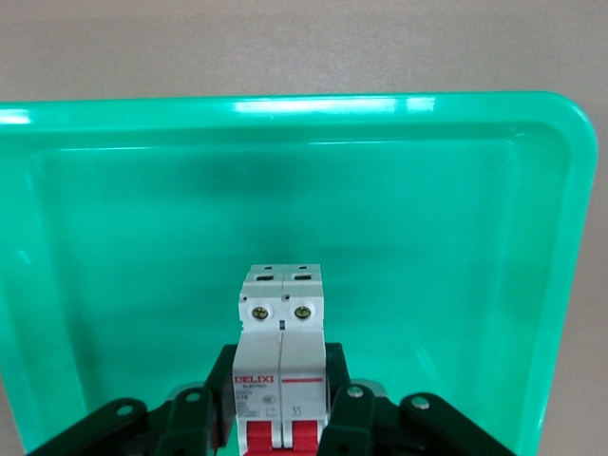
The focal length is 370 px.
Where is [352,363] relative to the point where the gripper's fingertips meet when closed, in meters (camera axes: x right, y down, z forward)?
(0.043, 0.032, 0.087)

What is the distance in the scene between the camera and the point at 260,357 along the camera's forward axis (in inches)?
5.70

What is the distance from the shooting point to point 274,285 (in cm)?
16.8

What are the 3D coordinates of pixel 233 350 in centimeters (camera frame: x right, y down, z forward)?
(-3.0, 5.0, 15.1)

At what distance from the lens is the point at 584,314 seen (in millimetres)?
246

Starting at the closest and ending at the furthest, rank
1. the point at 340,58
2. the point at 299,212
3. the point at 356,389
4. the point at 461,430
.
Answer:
the point at 461,430
the point at 356,389
the point at 340,58
the point at 299,212

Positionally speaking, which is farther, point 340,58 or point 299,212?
point 299,212

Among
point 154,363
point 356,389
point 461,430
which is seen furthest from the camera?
point 154,363

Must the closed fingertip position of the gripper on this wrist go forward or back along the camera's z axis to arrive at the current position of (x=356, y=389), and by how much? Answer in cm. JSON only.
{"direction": "back", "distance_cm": 4.7}

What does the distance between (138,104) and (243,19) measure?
2.81 inches

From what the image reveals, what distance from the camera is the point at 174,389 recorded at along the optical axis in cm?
24.5

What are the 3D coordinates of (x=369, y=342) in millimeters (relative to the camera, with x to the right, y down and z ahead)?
(42, 76, 247)

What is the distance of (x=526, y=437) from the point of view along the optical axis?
0.774ft

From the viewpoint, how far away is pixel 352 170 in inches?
8.38

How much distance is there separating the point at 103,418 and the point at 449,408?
0.100 metres

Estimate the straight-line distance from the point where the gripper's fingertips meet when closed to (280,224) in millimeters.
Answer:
85

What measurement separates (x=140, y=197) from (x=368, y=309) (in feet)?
0.514

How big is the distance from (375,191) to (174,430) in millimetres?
162

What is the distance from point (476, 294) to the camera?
23.8cm

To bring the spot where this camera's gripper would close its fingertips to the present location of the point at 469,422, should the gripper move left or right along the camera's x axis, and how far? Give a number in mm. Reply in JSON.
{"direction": "right", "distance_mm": 56}

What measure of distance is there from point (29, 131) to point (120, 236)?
0.071m

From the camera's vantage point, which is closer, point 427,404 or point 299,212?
point 427,404

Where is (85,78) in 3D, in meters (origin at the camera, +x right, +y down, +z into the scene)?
(-0.119, -0.081, 0.196)

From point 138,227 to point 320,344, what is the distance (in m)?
0.136

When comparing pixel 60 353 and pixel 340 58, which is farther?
pixel 60 353

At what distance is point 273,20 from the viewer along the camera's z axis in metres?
0.190

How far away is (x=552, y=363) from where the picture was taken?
0.217m
